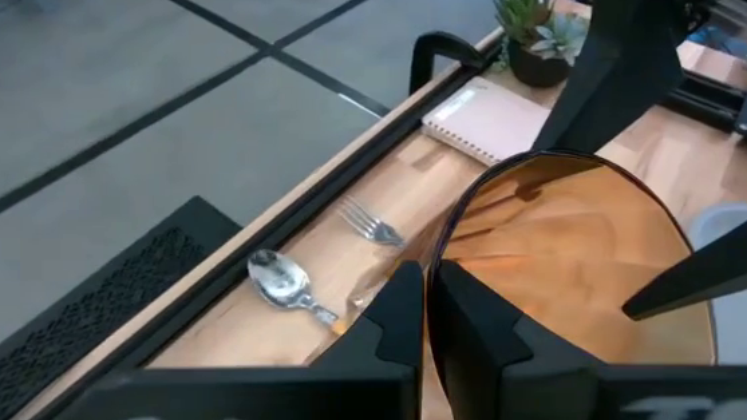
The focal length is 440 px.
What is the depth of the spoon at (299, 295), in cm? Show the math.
Actual span: about 9.8 cm
Edges: (249, 256), (333, 322)
Span in pixels = sqrt((333 - 249)^2 + (322 - 256)^2) = 107 px
Distance from the camera = focal length * actual span / span in pixels = 440 * 9.8 / 107 = 40.3 cm
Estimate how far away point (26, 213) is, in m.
1.582
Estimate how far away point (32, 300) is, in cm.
136.1
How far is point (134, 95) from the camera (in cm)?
203.9
